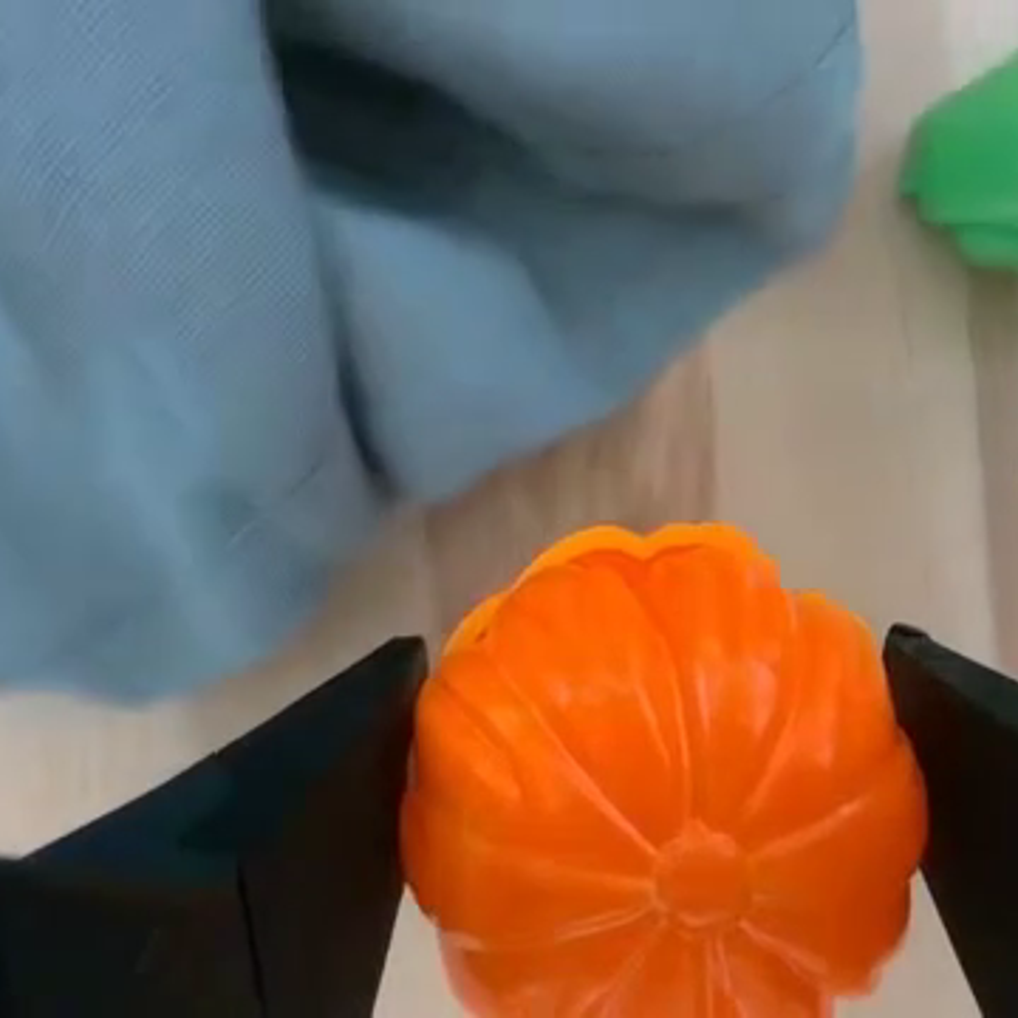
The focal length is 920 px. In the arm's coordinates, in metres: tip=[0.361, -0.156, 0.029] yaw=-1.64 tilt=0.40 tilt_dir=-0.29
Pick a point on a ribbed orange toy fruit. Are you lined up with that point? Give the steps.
Ribbed orange toy fruit: at (663, 804)
Where the gripper would land: (647, 677)
Offset right in the image ≈ -0.006 m
Offset up in the image ≈ -0.005 m
Image right, in the arm's axes = (cos(yaw), sin(yaw)) = (cos(-1.64), sin(-1.64)) = (-0.069, -0.998)
Image up, in the arm's axes = (-sin(yaw), cos(yaw)) = (0.998, -0.069)
Move = offset right × image right + offset up × image up = -0.006 × (-0.069, -0.998) + (-0.005) × (0.998, -0.069) = (-0.005, 0.006) m
Target = tip + move = (0.361, -0.156) + (-0.005, 0.006) = (0.356, -0.150) m
Length of the move = √((-0.005)² + 0.006²) = 0.008 m
Lined up (within 0.02 m)? 0.008 < 0.02, so yes
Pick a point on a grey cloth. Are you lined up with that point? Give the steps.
Grey cloth: at (142, 278)
Where the gripper would land: (647, 677)
Offset right in the image ≈ -0.053 m
Offset up in the image ≈ 0.041 m
Image right, in the arm's axes = (cos(yaw), sin(yaw)) = (cos(-1.64), sin(-1.64)) = (-0.069, -0.998)
Image up, in the arm's axes = (-sin(yaw), cos(yaw)) = (0.998, -0.069)
Move = offset right × image right + offset up × image up = -0.053 × (-0.069, -0.998) + 0.041 × (0.998, -0.069) = (0.045, 0.050) m
Target = tip + move = (0.361, -0.156) + (0.045, 0.050) = (0.406, -0.106) m
Length of the move = √(0.045² + 0.050²) = 0.067 m
Lined up (within 0.02 m)? 0.067 ≥ 0.02, so no
